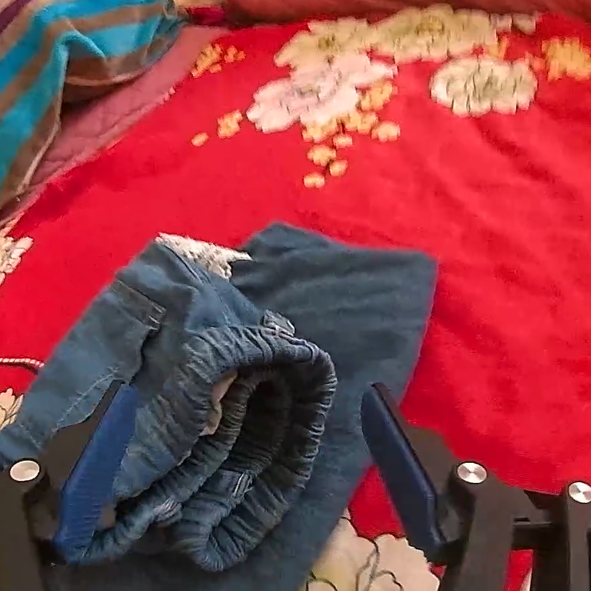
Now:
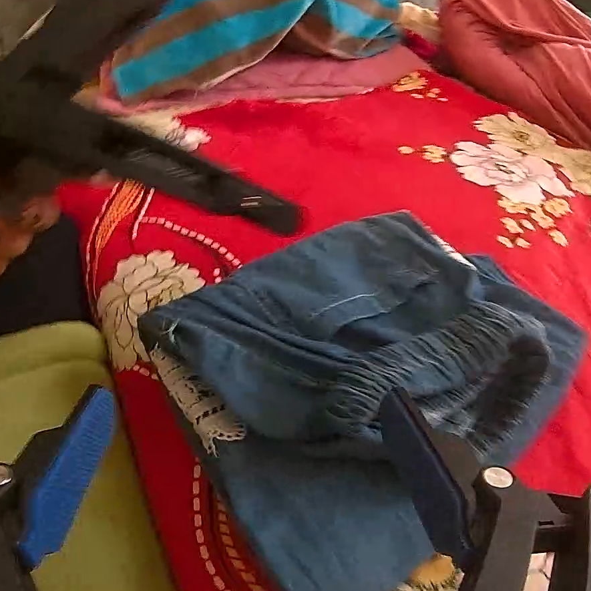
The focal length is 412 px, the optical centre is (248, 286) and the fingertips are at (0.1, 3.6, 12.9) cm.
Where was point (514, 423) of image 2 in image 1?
[314, 452]
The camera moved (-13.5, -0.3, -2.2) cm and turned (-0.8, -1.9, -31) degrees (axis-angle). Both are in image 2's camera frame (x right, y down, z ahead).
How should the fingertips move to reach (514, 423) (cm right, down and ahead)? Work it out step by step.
In image 1: (314, 452)
Lens distortion: too large to triangulate
Depth by eye ≈ 16.1 cm
Right of the camera ≈ 12.9 cm
Down from the camera ≈ 6.7 cm
From the fingertips = (right, down, depth) − fingertips = (12.9, 6.7, 16.1) − (0.1, 3.6, 12.9) = (12.8, 3.1, 3.2) cm
Between the fingers? no
